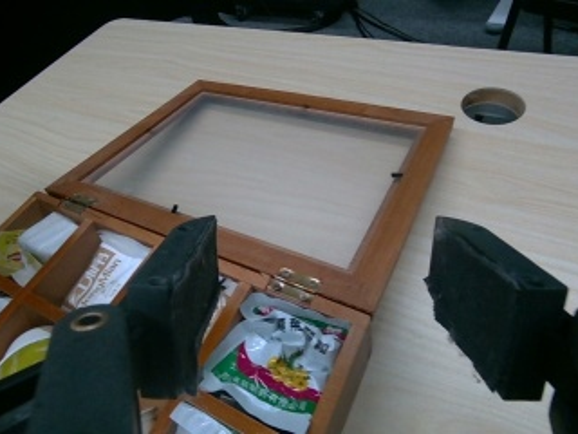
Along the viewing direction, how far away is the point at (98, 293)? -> 0.242 meters.
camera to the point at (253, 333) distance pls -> 0.196 meters.
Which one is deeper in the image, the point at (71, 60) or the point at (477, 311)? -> The point at (71, 60).
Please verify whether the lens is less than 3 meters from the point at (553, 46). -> Yes.
